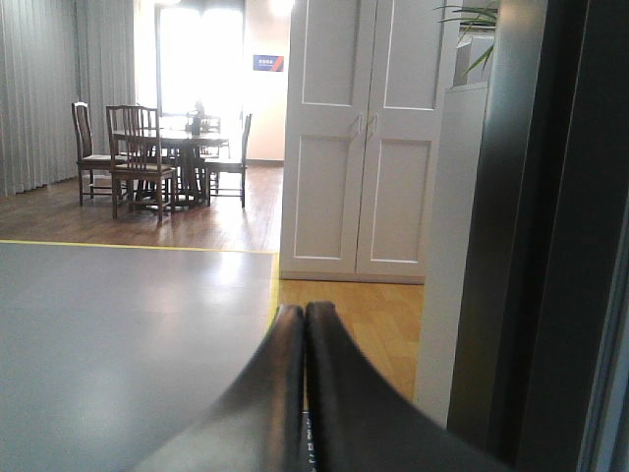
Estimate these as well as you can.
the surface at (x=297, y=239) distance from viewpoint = 3.2 m
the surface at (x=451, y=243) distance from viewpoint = 1.5 m
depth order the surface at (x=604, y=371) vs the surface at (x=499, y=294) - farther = The surface at (x=499, y=294)
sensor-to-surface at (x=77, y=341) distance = 2.2 m
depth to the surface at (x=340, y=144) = 3.0 m
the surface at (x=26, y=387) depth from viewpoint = 1.9 m
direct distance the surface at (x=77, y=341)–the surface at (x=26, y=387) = 0.4 m
